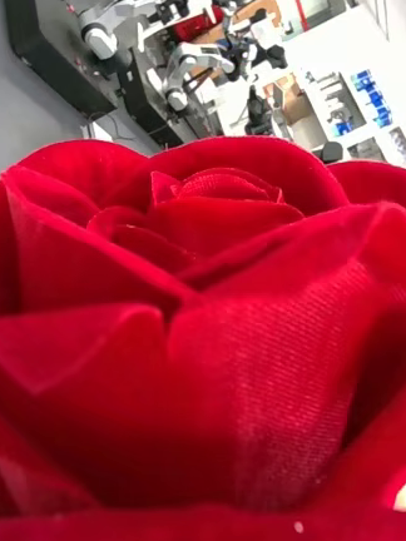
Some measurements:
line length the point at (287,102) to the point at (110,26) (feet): 11.8
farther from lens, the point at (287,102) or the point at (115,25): point at (287,102)
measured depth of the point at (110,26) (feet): 8.5
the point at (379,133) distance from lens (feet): 17.6
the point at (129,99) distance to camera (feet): 11.1
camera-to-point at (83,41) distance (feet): 8.7
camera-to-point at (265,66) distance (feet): 11.8
